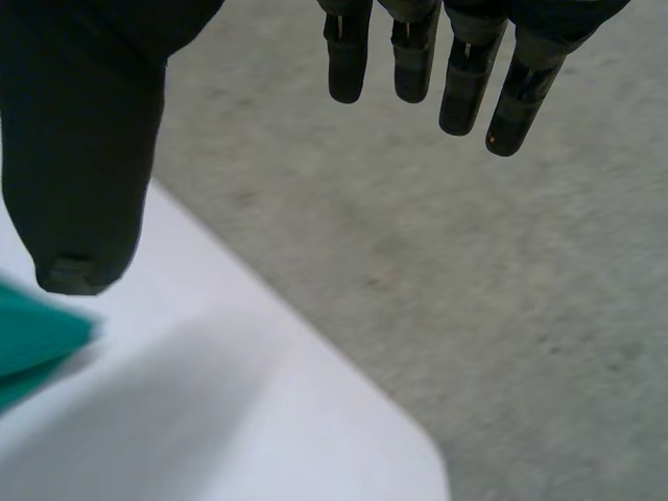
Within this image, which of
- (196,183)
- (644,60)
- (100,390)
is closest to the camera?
(100,390)

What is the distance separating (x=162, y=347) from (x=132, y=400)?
63 millimetres

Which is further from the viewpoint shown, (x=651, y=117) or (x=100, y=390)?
(x=651, y=117)

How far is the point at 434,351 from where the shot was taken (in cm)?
55.4

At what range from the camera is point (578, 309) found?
51.0 cm

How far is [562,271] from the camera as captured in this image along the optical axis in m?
0.503

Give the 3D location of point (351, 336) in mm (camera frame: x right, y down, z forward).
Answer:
(29, 124, 570)

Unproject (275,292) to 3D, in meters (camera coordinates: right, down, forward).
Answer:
(-0.077, 0.063, 0.573)

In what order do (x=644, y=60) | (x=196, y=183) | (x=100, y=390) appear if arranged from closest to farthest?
1. (x=100, y=390)
2. (x=644, y=60)
3. (x=196, y=183)

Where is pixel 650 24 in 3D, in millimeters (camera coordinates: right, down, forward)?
(339, -236, 433)

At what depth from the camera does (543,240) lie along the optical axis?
1.638ft

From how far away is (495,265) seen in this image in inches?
20.31

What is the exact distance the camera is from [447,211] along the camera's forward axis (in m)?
0.511

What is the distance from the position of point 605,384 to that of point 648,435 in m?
0.090

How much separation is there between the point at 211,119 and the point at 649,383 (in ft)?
2.147

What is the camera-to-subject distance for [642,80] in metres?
0.445

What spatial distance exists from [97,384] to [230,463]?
111 millimetres

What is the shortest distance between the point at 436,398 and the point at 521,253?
0.752 ft

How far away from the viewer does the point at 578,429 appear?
54.4cm

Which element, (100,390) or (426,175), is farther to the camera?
(426,175)

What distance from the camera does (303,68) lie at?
1.649 ft

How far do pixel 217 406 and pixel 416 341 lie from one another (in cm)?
30.3

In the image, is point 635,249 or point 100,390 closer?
point 100,390
